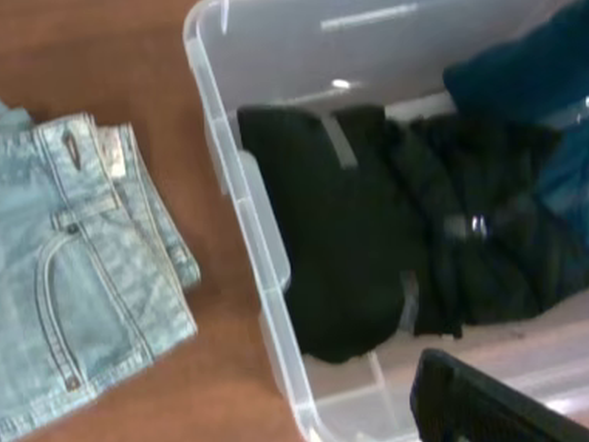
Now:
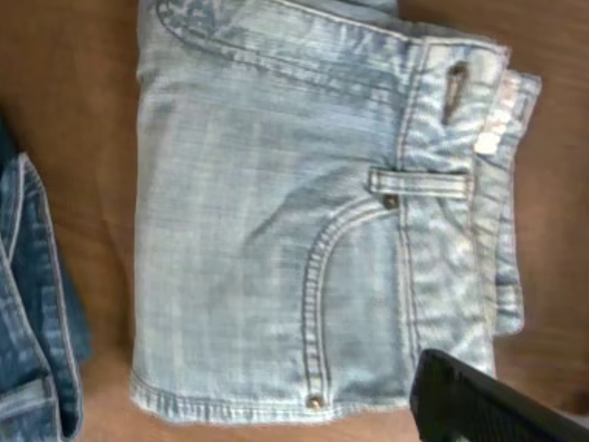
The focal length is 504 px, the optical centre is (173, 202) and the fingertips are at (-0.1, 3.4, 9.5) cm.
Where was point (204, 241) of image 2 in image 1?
out of view
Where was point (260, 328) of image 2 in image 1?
[13, 350]
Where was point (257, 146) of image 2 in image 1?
out of view
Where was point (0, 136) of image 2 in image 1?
out of view
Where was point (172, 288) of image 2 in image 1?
out of view
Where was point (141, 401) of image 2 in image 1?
out of view
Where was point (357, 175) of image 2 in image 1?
[44, 223]
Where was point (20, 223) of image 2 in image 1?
out of view
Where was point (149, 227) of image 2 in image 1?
out of view
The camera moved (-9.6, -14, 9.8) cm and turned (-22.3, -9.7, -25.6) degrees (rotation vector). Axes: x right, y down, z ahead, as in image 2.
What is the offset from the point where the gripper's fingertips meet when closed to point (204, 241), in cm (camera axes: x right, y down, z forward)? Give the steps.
Same point in image 1: out of view, so can't triangulate
Estimated depth ≈ 26.2 cm
Right of the camera = (x − centre x) × depth / focal length = (204 − 173) × 26.2 / 504 = 1.6 cm
Down from the camera = (y − centre y) × depth / focal length = (241 − 202) × 26.2 / 504 = 2.0 cm
From the fingertips = (right, down, depth) − fingertips = (1.6, 2.0, 26.2) − (-0.1, 3.4, 9.5) = (1.7, -1.4, 16.7) cm
Between the fingers? no
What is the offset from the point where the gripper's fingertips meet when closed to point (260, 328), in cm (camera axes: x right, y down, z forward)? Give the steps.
Same point in image 1: (13, 350)
Lens distortion: small
Without the rotation = (13, 350) rotated by (22.3, 9.7, 25.6) degrees = (100, 93)
Shift in y = 93 − 328 = -235 px
Pixels from centre = 93 − 202 = -109 px
Depth = (focal length × move down − pixels from centre × move ahead) / shift = (504 × (-14) − (-109) × 9.8) / (-235) = (-7056 − (-1068.2)) / (-235) = -5987.8 / (-235) = 25.5 cm
Right of the camera = (x − centre x) × depth / focal length = (260 − 173) × 25.5 / 504 = 4.4 cm
Down from the camera = (y − centre y) × depth / focal length = (328 − 202) × 25.5 / 504 = 6.4 cm
From the fingertips = (right, down, depth) − fingertips = (4.4, 6.4, 25.5) − (-0.1, 3.4, 9.5) = (4.5, 3.0, 16.0) cm
Between the fingers? no
